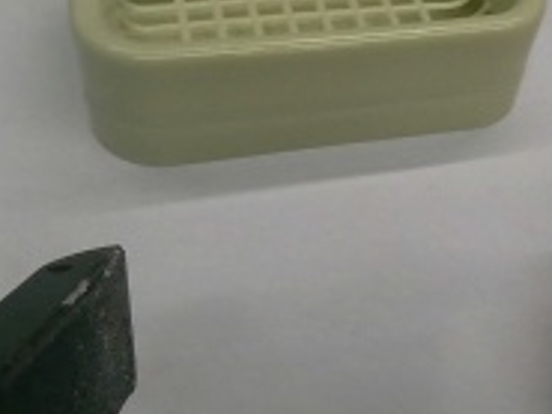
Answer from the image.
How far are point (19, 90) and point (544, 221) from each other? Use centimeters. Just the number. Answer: 14.7
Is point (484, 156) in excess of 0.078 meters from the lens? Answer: Yes
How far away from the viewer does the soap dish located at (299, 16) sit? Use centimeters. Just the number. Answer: 18.5
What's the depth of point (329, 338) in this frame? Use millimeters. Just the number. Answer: 143
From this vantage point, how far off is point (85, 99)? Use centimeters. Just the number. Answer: 17.1
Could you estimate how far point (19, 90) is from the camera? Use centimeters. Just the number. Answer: 18.7
